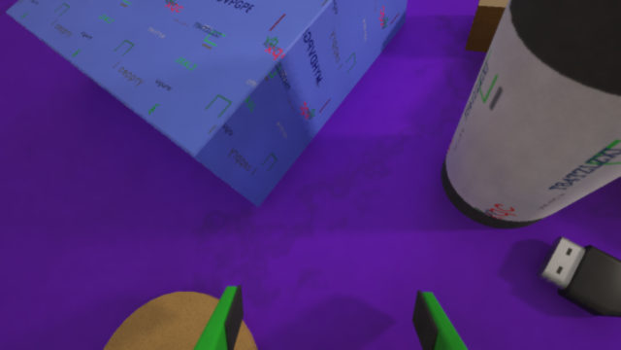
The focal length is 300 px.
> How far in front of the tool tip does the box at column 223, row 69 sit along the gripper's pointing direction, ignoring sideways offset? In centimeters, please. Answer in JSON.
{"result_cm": 4}
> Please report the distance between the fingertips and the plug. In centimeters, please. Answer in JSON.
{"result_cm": 11}
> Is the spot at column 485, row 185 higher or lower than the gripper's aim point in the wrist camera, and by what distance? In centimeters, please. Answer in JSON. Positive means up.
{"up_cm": 5}
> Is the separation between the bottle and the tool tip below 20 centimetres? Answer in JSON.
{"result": true}
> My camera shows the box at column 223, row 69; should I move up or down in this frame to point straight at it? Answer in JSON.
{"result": "up"}
